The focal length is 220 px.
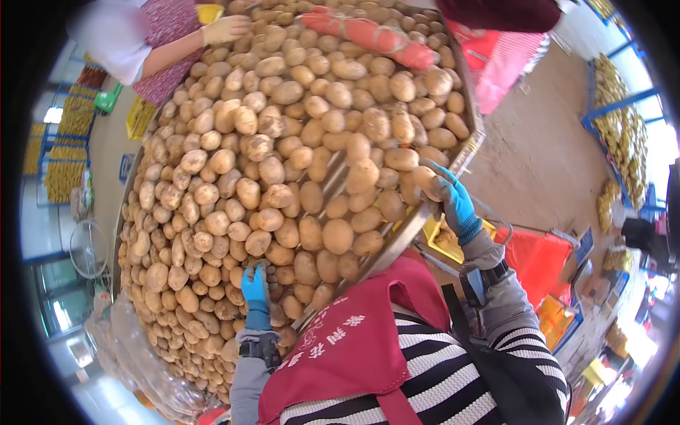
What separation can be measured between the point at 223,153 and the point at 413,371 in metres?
0.516

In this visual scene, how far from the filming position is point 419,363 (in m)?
0.178

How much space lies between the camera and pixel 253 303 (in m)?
0.412

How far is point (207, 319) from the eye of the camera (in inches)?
17.68

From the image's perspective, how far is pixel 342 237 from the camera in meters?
0.459

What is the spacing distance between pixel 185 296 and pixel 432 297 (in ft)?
1.952

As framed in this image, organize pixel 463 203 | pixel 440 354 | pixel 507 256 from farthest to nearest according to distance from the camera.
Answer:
pixel 507 256 > pixel 463 203 > pixel 440 354

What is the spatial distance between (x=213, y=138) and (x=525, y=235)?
105.0cm

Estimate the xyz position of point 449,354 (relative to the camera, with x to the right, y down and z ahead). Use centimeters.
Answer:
(10.7, 15.7, 18.4)

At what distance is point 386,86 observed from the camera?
0.440 meters

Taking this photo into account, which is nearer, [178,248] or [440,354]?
[440,354]

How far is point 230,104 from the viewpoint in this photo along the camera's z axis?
0.410 m

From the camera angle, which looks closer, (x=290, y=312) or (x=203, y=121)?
(x=203, y=121)

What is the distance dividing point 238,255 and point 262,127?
0.303 m

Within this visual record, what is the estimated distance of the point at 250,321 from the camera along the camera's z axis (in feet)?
1.276

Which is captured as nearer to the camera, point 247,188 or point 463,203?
point 463,203

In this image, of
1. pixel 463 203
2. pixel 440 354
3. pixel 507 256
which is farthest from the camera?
pixel 507 256

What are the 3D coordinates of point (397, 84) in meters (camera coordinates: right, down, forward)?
(0.099, -0.285, 0.416)

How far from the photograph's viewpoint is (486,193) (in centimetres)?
120.7

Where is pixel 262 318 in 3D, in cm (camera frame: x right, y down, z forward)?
(-19.5, 22.9, 40.1)

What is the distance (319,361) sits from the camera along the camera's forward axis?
8.83 inches

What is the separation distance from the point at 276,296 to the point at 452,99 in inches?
26.60

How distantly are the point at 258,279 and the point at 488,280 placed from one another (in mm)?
456
